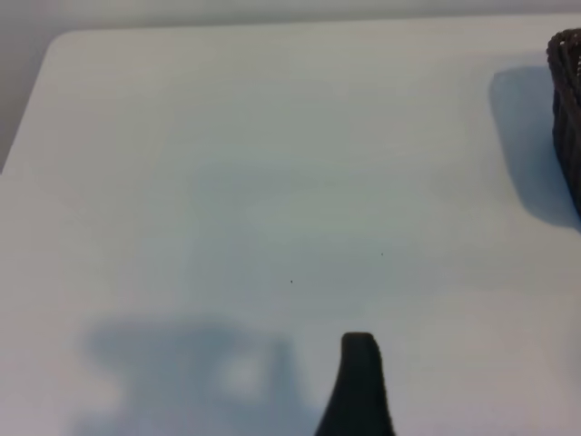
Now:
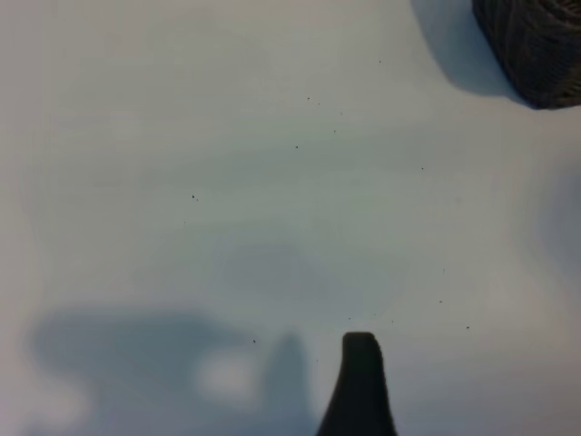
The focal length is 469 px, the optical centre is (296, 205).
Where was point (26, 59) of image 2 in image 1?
[162, 156]
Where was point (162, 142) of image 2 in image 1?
[257, 238]
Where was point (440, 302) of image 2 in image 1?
[462, 409]
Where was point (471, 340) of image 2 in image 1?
out of view
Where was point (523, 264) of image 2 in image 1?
[537, 389]
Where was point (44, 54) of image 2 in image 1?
[176, 153]
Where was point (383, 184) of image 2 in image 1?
[428, 300]
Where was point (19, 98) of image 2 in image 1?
[154, 188]
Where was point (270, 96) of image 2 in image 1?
[344, 210]
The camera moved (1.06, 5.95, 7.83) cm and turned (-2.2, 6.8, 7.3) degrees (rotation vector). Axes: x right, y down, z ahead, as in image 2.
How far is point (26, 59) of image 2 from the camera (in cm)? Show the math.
Match in image 1: (162, 156)
Lens distortion: small
Corrected for the turn = (162, 156) rotated by (2.2, -6.8, -7.3) degrees = (92, 157)
Shift in y = 157 - 59 = 98 px
Pixels from centre = 157 - 205 = -48 px
Depth = (focal length * move down - pixels from centre * move ahead) / shift = (469 * 5.95 - (-48) * 7.83) / 98 = (2790.55 - (-375.84)) / 98 = 3166.39 / 98 = 32.3 cm
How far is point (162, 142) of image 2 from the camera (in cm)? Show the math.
Match in image 1: (257, 238)
Lens distortion: small
Corrected for the turn = (257, 238) rotated by (2.2, -6.8, -7.3) degrees = (204, 229)
Shift in y = 229 - 142 = 87 px
Pixels from centre = 229 - 205 = 24 px
Depth = (focal length * move down - pixels from centre * move ahead) / shift = (469 * 5.95 - 24 * 7.83) / 87 = (2790.55 - 187.92) / 87 = 2602.63 / 87 = 29.9 cm
